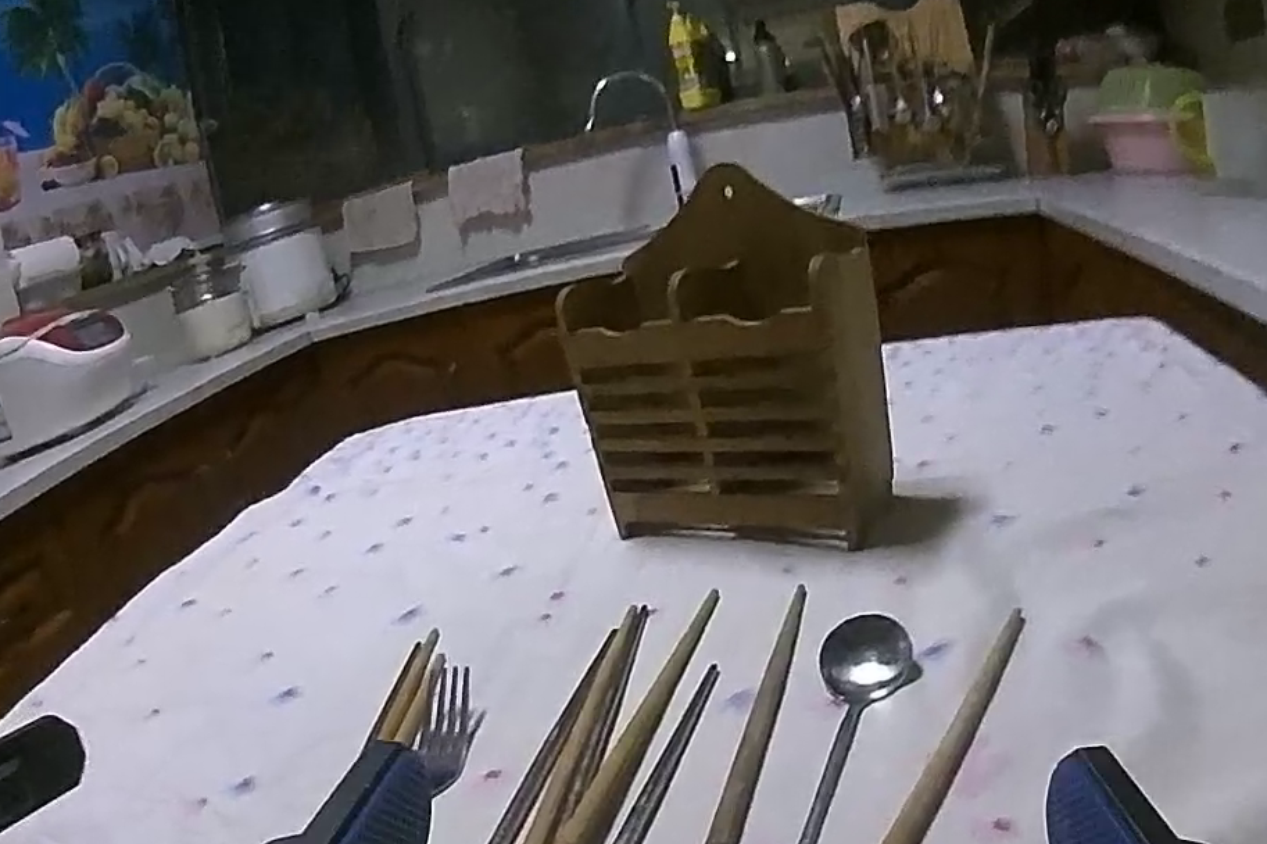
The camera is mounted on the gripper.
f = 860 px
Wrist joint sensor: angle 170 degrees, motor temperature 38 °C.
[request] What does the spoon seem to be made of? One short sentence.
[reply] The spoon seems to be made of shiny metal.
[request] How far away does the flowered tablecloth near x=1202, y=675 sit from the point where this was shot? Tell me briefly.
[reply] About 0.262 m.
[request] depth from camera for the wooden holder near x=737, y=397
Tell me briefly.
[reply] Maybe 0.398 m.
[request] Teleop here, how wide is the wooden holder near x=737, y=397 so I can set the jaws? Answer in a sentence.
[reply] That'd be about 0.158 m.
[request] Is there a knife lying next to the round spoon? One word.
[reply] No
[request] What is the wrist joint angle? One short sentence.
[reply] The wrist joint angle is 170 degrees.
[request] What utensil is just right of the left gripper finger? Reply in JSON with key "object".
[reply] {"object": "fork"}
